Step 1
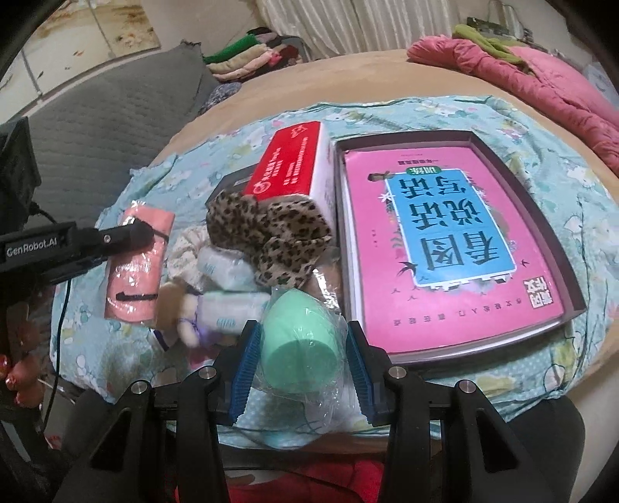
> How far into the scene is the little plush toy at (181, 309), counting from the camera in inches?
The z-distance from the camera to the little plush toy at (181, 309) is 8.1 in.
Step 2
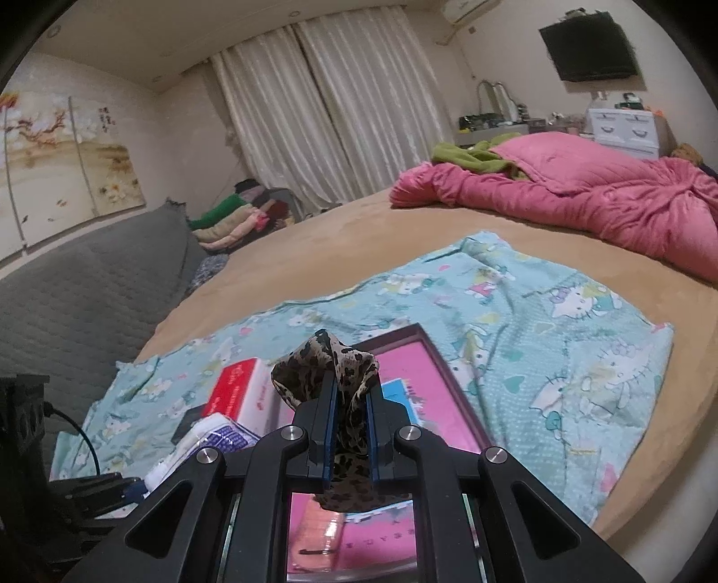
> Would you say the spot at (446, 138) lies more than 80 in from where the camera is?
yes
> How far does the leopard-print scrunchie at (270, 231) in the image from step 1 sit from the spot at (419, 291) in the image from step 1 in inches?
A string stretched from the spot at (419, 291) in the image from step 1 to the leopard-print scrunchie at (270, 231) in the image from step 1 would measure 5.2 in.
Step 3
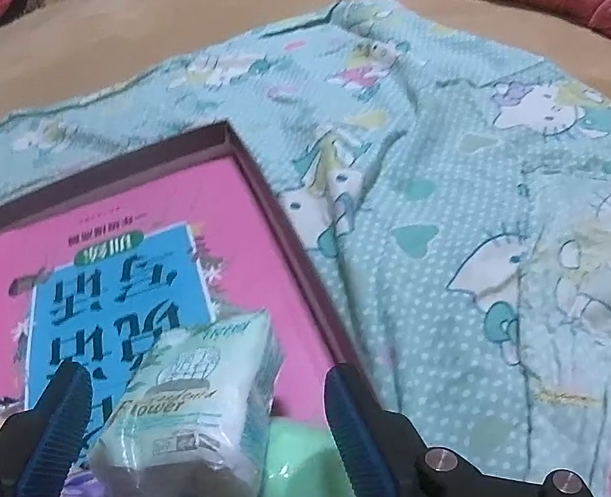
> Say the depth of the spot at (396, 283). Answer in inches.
The scene depth at the spot at (396, 283) is 8.9 in.
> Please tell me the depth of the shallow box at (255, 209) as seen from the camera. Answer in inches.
Seen from the camera, the shallow box at (255, 209) lies at a depth of 11.3 in.
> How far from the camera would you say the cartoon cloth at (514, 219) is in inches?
Relative to the camera, the cartoon cloth at (514, 219) sits at a depth of 9.7 in.
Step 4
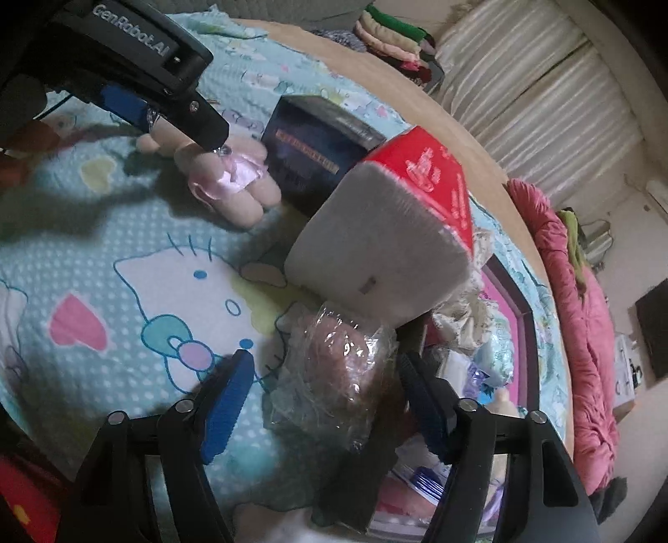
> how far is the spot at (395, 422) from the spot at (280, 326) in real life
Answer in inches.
Measured in 3D, the distance from the spot at (280, 326) to the spot at (395, 422) is 3.1 in.
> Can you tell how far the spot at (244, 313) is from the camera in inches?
The range from the camera to the spot at (244, 313) is 5.1 in.
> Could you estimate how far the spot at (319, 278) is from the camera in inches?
The range from the camera to the spot at (319, 278) is 5.7 in.
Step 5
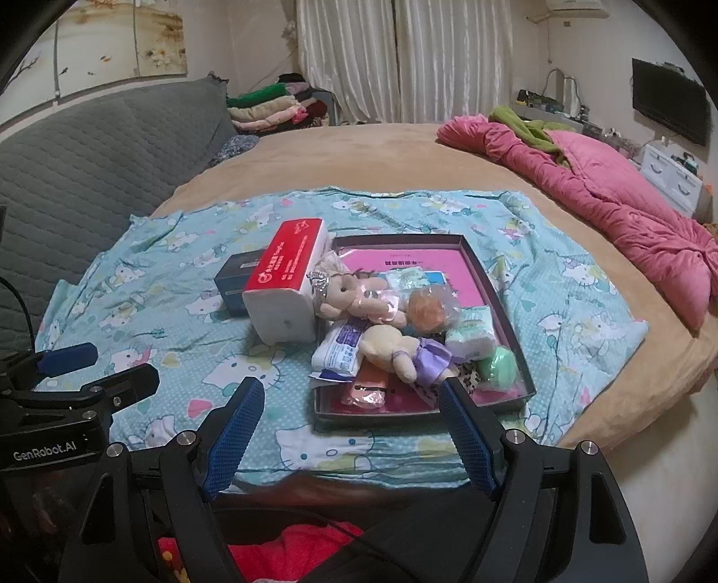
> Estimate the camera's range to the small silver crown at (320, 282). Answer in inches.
The photo places the small silver crown at (320, 282) at a depth of 11.1 in.
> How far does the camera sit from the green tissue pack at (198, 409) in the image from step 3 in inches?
From where the picture was taken, the green tissue pack at (198, 409) in the image from step 3 is about 5.1 in away.
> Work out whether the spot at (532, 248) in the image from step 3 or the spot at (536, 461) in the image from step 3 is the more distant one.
Seen from the camera, of the spot at (532, 248) in the image from step 3 and the spot at (536, 461) in the image from step 3 the further one is the spot at (532, 248) in the image from step 3.
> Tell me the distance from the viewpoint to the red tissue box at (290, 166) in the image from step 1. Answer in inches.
From the lens, the red tissue box at (290, 166) in the image from step 1 is about 8.3 in away.
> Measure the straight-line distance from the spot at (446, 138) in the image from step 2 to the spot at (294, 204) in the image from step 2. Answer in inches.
Straight-line distance, the spot at (446, 138) in the image from step 2 to the spot at (294, 204) in the image from step 2: 73.5 in.
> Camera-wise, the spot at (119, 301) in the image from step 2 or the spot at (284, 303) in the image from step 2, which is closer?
Out of the spot at (119, 301) in the image from step 2 and the spot at (284, 303) in the image from step 2, closest to the camera is the spot at (284, 303) in the image from step 2.
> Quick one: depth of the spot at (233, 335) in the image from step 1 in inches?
Along the camera's viewing axis, the spot at (233, 335) in the image from step 1 is 7.2 in out.
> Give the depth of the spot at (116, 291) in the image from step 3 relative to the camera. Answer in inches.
The scene depth at the spot at (116, 291) in the image from step 3 is 10.0 in.
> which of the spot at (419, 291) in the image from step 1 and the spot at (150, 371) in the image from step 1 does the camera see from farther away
Of the spot at (419, 291) in the image from step 1 and the spot at (150, 371) in the image from step 1, the more remote from the camera is the spot at (150, 371) in the image from step 1.
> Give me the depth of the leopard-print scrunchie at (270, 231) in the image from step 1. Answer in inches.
Along the camera's viewing axis, the leopard-print scrunchie at (270, 231) in the image from step 1 is 7.1 in out.
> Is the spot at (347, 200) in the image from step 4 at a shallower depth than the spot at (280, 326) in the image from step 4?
yes
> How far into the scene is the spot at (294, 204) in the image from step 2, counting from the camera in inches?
In camera coordinates, the spot at (294, 204) in the image from step 2 has a depth of 103.3 in.
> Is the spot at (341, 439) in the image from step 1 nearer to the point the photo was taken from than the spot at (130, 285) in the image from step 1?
no
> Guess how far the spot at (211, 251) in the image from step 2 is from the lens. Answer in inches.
Along the camera's viewing axis, the spot at (211, 251) in the image from step 2 is 71.6 in out.
